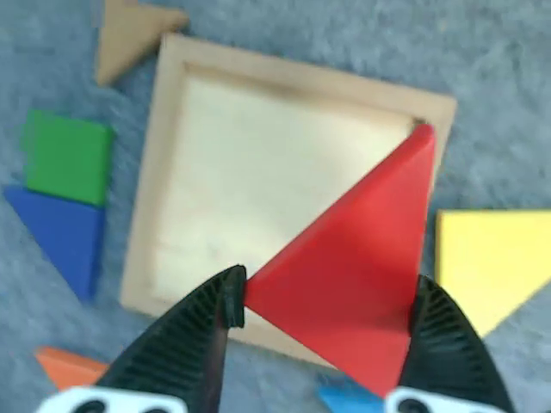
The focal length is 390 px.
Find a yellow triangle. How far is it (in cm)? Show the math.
Position in the image: (482, 258)
Endpoints: (492, 210), (492, 330)
Span in the image = 330 - 210 = 120 px
True span ≈ 5.0 cm
Distance from the camera = focal length · true span / span in the image = 390 · 5.0 / 120 = 16.2 cm
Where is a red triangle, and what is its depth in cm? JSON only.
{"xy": [362, 267], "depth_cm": 10.6}
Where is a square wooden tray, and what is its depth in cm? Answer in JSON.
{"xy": [301, 73], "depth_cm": 15.9}
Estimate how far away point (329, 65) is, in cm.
16.4
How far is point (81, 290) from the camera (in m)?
0.177
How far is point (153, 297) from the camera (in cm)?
18.1
